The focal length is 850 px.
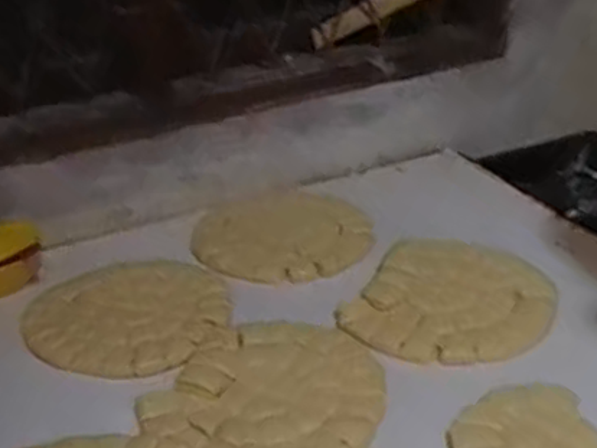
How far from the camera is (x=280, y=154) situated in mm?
1624

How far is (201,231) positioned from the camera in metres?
1.381

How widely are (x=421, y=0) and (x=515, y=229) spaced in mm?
487

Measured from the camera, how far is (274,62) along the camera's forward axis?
1557 mm

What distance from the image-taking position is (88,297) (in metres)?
1.179

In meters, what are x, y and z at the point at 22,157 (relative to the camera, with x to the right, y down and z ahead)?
(-0.447, -0.107, 1.367)

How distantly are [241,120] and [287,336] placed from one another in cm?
60.8

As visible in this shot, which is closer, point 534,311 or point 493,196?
point 534,311

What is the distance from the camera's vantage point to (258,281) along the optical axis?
124.8 centimetres

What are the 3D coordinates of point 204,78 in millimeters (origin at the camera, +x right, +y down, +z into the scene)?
(-172, -263, 1557)

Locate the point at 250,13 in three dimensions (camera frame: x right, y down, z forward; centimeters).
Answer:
(-8.5, -36.4, 149.9)

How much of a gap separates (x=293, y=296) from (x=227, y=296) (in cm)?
9.5

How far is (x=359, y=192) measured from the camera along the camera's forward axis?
167.2 centimetres

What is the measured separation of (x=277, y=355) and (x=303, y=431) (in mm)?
146

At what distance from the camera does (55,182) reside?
4.733ft

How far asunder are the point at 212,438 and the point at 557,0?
1.143m

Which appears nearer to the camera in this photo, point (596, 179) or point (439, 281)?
point (439, 281)

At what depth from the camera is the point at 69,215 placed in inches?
58.14

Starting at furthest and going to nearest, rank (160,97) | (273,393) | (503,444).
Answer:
(160,97) > (273,393) > (503,444)

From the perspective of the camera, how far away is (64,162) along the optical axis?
1.442 meters

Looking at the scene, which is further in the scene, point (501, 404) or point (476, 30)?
point (476, 30)

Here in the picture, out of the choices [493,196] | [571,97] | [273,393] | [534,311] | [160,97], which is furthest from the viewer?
[571,97]

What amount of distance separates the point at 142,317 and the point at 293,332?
211mm
